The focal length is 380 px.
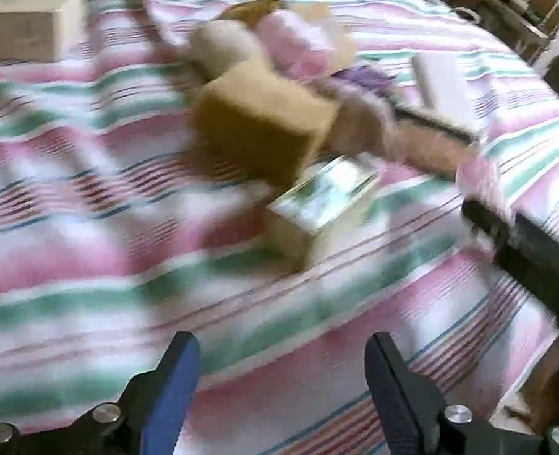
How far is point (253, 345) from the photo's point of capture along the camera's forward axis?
18.1 centimetres

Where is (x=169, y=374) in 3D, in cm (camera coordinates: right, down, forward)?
(-3.1, 4.1, 9.7)

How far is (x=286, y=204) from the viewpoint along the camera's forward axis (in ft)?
0.63

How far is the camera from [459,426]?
0.07m

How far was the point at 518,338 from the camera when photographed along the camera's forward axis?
236 mm

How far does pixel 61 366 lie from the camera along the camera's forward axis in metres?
0.15

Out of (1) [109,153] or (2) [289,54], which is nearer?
(1) [109,153]

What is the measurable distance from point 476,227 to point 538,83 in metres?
0.68

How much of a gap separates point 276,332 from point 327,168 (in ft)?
0.32

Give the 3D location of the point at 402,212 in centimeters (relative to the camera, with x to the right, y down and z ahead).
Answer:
(8.8, -1.1, 26.4)

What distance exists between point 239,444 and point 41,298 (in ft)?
0.40

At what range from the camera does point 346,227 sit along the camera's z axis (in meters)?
0.22

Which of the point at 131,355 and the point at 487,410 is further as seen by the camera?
the point at 487,410

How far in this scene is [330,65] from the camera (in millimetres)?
278

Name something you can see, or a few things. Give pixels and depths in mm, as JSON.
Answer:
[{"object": "white box", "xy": [29, 23], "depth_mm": 223}]

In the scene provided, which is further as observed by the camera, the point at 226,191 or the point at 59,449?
the point at 226,191

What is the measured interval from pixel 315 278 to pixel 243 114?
0.10 meters

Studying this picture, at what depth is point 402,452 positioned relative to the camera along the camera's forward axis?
7.7 centimetres
